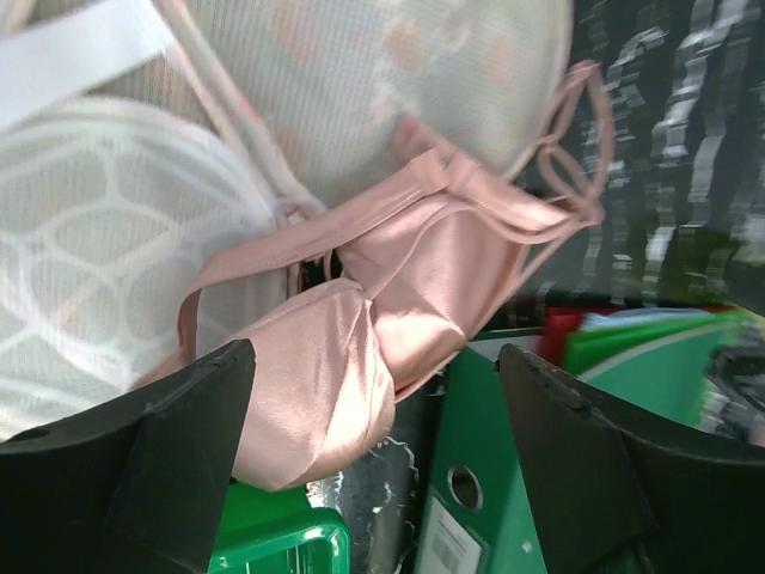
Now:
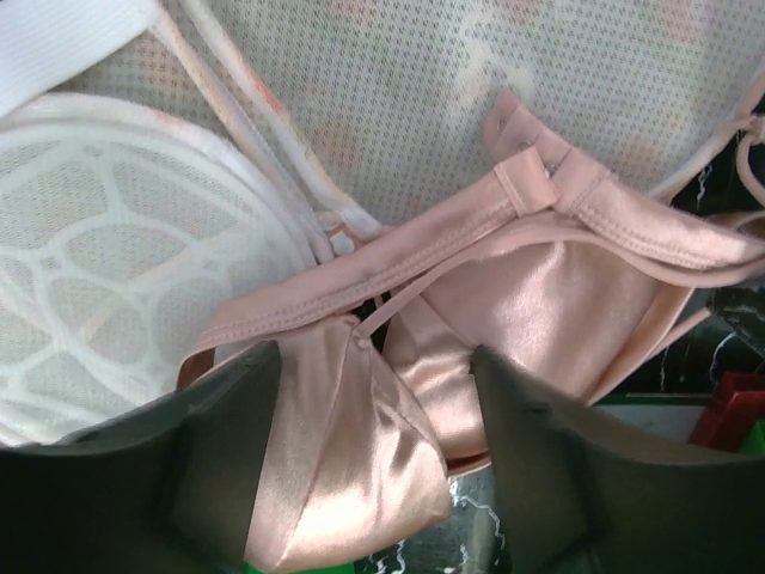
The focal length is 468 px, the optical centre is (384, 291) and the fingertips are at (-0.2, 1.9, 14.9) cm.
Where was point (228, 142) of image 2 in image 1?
[221, 140]
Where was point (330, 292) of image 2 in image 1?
[304, 244]
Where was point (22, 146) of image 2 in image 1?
[44, 137]
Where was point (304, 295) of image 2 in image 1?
[284, 246]
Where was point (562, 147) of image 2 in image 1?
[451, 149]
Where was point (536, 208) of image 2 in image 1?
[435, 190]
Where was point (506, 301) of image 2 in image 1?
[422, 253]
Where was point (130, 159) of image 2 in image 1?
[137, 151]
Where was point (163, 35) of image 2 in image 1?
[172, 58]
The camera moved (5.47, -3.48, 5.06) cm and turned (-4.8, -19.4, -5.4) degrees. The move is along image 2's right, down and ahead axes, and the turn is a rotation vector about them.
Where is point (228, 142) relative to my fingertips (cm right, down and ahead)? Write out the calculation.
Same point in image 1: (221, 140)
Lens distortion: small
Without the rotation = (221, 140) rotated by (4.8, 19.4, 5.4) degrees = (399, 97)
Disparity in x = 399 − 228 = 171 px
Pixels from centre = 399 − 384 = 15 px
Depth = (focal length × move right − pixels from centre × move ahead) ÷ disparity = (468 × 5.47 − 15 × 5.06) ÷ 171 = (2559.96 − 75.9) ÷ 171 = 2484.06 ÷ 171 = 14.5 cm
Right of the camera = (x − centre x) × depth ÷ focal length = (228 − 384) × 14.5 ÷ 468 = -4.8 cm
Down from the camera = (y − centre y) × depth ÷ focal length = (142 − 291) × 14.5 ÷ 468 = -4.6 cm
From the fingertips = (right, down, depth) − fingertips = (-4.8, -4.6, 14.5) − (-0.2, 1.9, 14.9) = (-4.6, -6.5, -0.4) cm
Between the fingers? no
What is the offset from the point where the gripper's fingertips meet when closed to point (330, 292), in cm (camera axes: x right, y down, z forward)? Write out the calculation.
Same point in image 1: (304, 244)
Lens distortion: small
Without the rotation = (304, 244) rotated by (4.8, 19.4, 5.4) degrees = (471, 204)
Disparity in x = 471 − 330 = 141 px
Pixels from centre = 471 − 384 = 87 px
Depth = (focal length × move right − pixels from centre × move ahead) ÷ disparity = (468 × 5.47 − 87 × 5.06) ÷ 141 = (2559.96 − 440.22) ÷ 141 = 2119.74 ÷ 141 = 15.0 cm
Right of the camera = (x − centre x) × depth ÷ focal length = (330 − 384) × 15.0 ÷ 468 = -1.7 cm
Down from the camera = (y − centre y) × depth ÷ focal length = (292 − 291) × 15.0 ÷ 468 = 0.0 cm
From the fingertips = (right, down, depth) − fingertips = (-1.7, 0.0, 15.0) − (-0.2, 1.9, 14.9) = (-1.5, -1.9, 0.1) cm
Between the fingers? maybe
